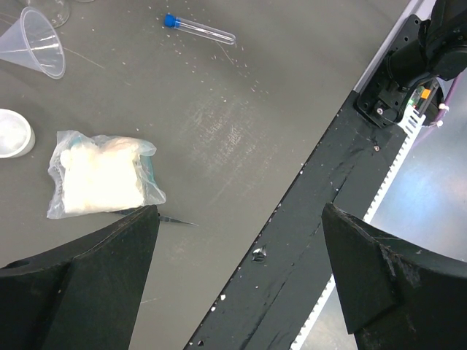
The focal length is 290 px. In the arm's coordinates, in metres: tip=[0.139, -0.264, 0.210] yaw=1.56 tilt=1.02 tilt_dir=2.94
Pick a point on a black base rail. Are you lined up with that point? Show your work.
Black base rail: pixel (306, 219)
Spot straight below the gripper: (193, 211)
Offset right in the image ≈ 0.149 m
Offset up in the image ≈ -0.011 m
Image right, in the arm's axes = (cos(yaw), sin(yaw)) = (cos(1.56), sin(1.56)) = (0.011, 1.000)
Image up, in the arm's axes = (-sin(yaw), cos(yaw)) = (-1.000, 0.011)
Move = offset right × image right + offset up × image up = 0.149 × (0.011, 1.000) + (-0.011) × (-1.000, 0.011) = (0.013, 0.149) m
Target = tip + move = (0.139, -0.264) + (0.013, 0.149) = (0.152, -0.115) m
Distance to move = √(0.013² + 0.149²) = 0.150 m
Lined up (within 0.02 m)? 0.150 ≥ 0.02, so no
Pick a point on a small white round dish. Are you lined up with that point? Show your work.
Small white round dish: pixel (13, 133)
Spot straight below the gripper: (193, 211)
Offset right in the image ≈ -0.173 m
Offset up in the image ≈ 0.073 m
Image right, in the arm's axes = (cos(yaw), sin(yaw)) = (cos(1.56), sin(1.56)) = (0.011, 1.000)
Image up, in the arm's axes = (-sin(yaw), cos(yaw)) = (-1.000, 0.011)
Move = offset right × image right + offset up × image up = -0.173 × (0.011, 1.000) + 0.073 × (-1.000, 0.011) = (-0.075, -0.172) m
Target = tip + move = (0.139, -0.264) + (-0.075, -0.172) = (0.064, -0.436) m
Distance to move = √((-0.075)² + (-0.172)²) = 0.188 m
Lined up (within 0.02 m)? 0.188 ≥ 0.02, so no
